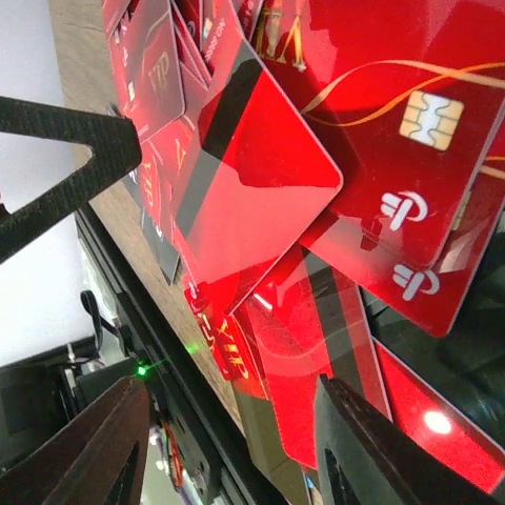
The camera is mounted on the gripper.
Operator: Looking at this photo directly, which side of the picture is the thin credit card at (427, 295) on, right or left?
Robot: right
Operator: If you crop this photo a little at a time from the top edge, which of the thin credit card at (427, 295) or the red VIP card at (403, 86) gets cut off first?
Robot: the red VIP card
